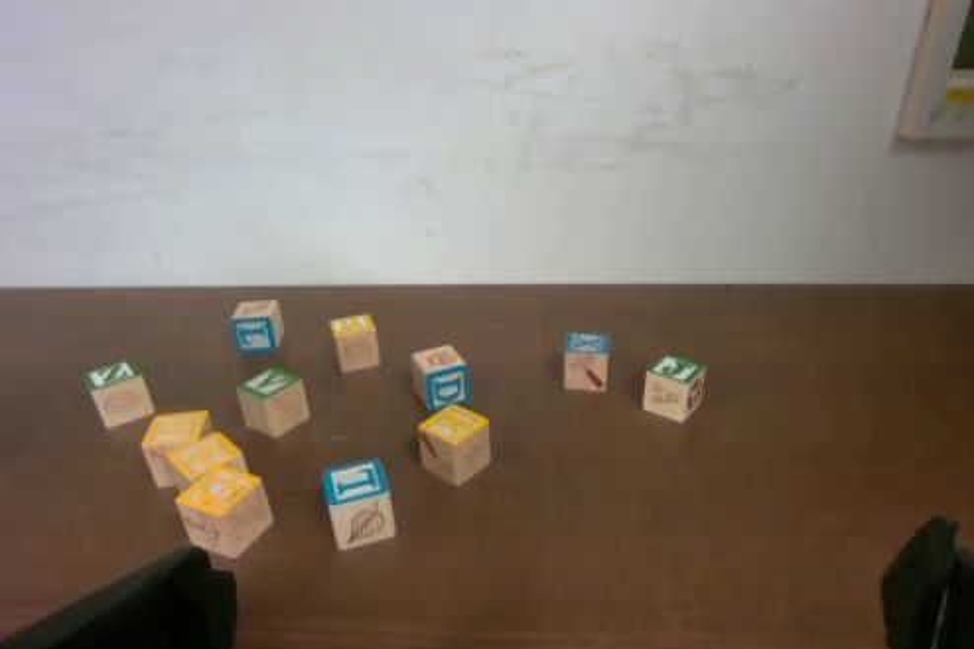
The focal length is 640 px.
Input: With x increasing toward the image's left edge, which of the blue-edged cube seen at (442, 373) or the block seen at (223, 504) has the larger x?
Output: the block
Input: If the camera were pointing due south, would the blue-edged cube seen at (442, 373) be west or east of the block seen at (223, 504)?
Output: west
